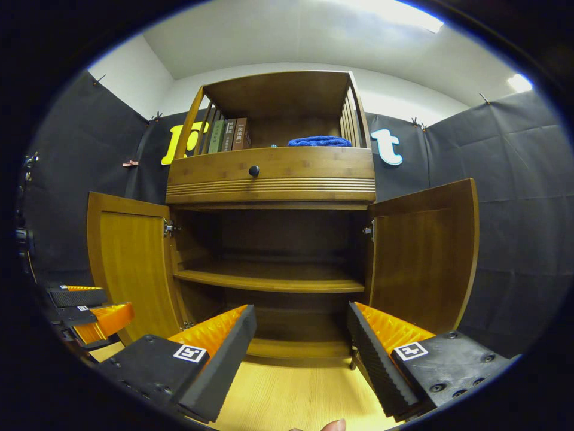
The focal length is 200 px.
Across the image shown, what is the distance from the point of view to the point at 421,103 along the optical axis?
1028mm

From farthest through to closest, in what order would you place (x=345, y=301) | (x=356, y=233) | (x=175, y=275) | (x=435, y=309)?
1. (x=345, y=301)
2. (x=356, y=233)
3. (x=175, y=275)
4. (x=435, y=309)

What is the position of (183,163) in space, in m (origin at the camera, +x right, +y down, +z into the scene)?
(-0.299, -0.168, 0.472)

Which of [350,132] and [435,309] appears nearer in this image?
[435,309]

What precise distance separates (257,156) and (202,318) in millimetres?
686

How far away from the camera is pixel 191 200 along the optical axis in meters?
0.453

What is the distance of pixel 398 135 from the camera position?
1.003 metres

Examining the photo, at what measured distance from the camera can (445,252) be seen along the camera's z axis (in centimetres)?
17.8

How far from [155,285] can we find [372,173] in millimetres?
654

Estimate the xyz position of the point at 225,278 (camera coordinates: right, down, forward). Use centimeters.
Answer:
(-18.3, 20.7, 51.5)

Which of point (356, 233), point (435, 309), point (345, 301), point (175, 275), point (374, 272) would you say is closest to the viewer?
point (435, 309)

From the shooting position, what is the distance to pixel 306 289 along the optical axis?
44.7cm

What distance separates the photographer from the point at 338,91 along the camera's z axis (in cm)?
60.9

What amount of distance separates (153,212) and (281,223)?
1.779ft

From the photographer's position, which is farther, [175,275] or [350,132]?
[350,132]

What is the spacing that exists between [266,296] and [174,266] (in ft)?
1.554

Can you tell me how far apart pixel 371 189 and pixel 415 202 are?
0.558 feet

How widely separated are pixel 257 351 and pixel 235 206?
1.751ft

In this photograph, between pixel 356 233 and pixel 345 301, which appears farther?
pixel 345 301

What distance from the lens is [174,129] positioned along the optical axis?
94.5 cm

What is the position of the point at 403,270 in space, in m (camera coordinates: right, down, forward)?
(0.203, 0.110, 0.277)

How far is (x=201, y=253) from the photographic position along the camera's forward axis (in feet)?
2.204

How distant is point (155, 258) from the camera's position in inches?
16.41
